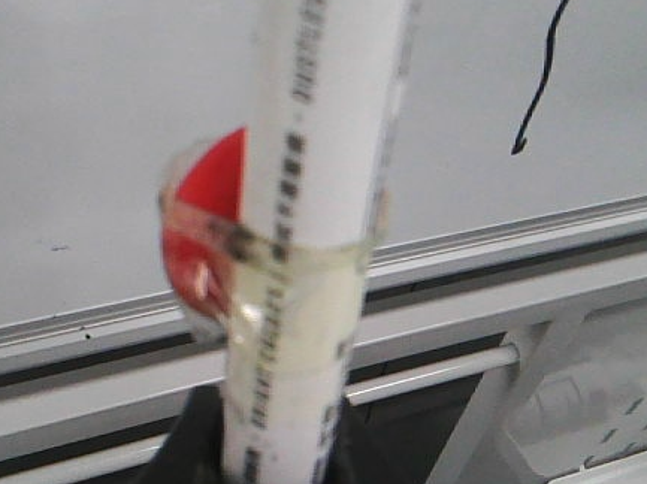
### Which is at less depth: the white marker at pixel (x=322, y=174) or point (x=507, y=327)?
The white marker at pixel (x=322, y=174)

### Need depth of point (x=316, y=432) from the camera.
3.5 inches

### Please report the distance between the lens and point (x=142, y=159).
7.6 inches

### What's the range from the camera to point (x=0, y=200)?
7.3 inches

